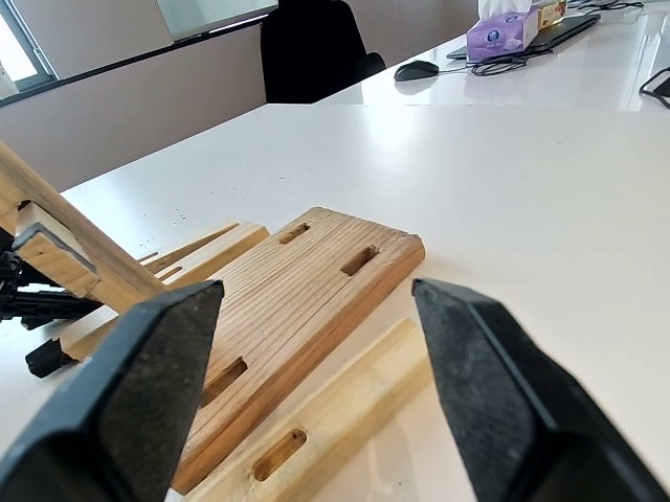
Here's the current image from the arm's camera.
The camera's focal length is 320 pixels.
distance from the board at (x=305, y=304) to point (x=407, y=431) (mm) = 98
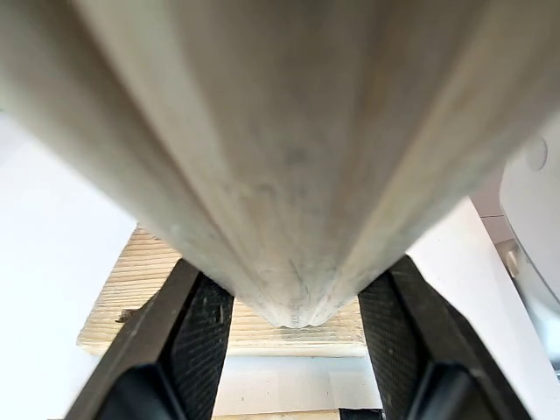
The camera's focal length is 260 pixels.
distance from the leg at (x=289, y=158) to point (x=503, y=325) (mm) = 237
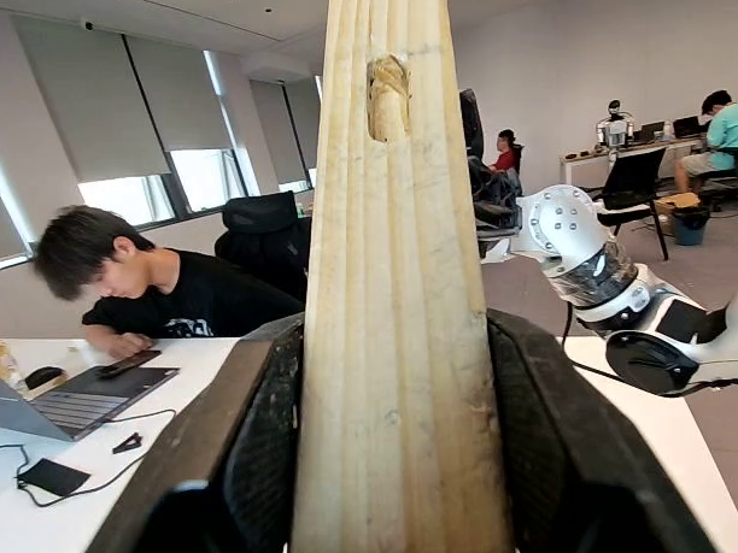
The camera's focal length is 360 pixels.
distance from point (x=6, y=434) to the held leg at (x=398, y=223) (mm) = 1028
